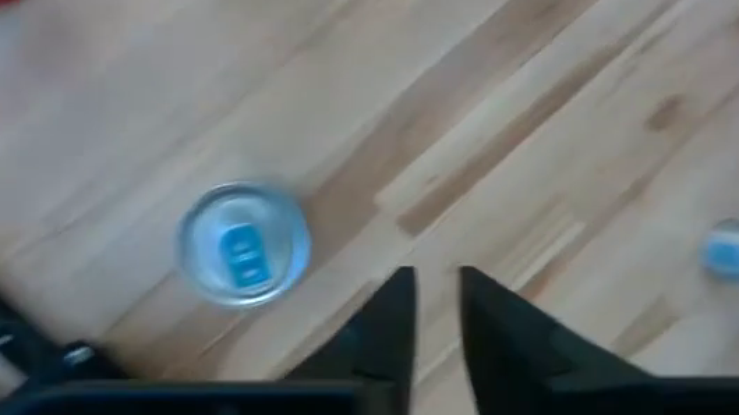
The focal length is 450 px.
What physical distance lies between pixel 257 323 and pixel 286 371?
41 mm

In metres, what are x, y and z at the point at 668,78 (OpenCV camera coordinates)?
(0.245, -0.106, 0.352)

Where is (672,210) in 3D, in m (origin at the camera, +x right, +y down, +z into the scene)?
(0.256, 0.003, 0.362)

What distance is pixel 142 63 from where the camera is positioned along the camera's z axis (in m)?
0.301

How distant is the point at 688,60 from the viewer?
353mm

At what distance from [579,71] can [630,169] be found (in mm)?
91

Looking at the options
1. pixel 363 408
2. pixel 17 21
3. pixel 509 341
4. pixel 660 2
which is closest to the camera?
pixel 363 408

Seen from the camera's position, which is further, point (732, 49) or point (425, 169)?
point (732, 49)

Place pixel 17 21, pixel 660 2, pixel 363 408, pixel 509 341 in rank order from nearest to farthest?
pixel 363 408 < pixel 509 341 < pixel 17 21 < pixel 660 2

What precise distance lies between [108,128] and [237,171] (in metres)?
0.084

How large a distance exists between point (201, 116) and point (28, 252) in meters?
0.140

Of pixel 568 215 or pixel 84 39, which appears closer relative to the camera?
pixel 84 39

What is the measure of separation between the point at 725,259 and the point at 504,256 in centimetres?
19.2

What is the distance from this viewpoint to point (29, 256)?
0.302 m

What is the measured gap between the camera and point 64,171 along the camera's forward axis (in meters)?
0.300

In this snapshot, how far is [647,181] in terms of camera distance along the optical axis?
35.7 cm

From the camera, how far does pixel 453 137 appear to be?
33.2 cm

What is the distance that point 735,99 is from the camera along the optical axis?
1.187ft

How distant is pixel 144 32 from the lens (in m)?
0.299

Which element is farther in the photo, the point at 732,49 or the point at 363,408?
the point at 732,49

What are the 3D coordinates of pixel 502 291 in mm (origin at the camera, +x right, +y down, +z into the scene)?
(26, 17, 88)

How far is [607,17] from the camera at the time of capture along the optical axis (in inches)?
13.39
